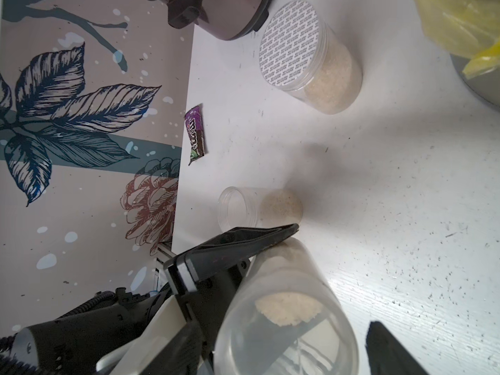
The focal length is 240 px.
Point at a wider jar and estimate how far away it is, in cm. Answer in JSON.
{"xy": [310, 66], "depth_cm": 24.4}
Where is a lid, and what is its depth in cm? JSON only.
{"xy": [289, 44], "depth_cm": 25.5}
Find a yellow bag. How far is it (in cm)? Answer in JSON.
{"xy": [498, 34], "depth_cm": 11.1}
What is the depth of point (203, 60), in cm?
57.1
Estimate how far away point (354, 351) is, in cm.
8.7
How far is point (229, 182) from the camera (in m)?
0.501
